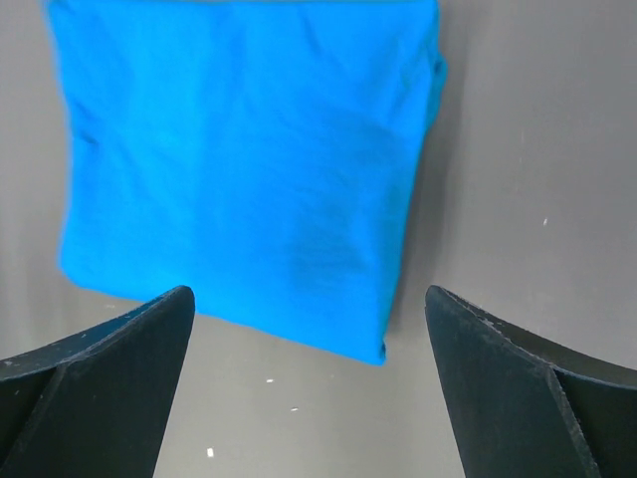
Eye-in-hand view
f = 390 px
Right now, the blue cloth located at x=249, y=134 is 5.0 inches from the gripper tips.
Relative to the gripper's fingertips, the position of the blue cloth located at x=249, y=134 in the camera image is higher.
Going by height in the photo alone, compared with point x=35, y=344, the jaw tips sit higher.
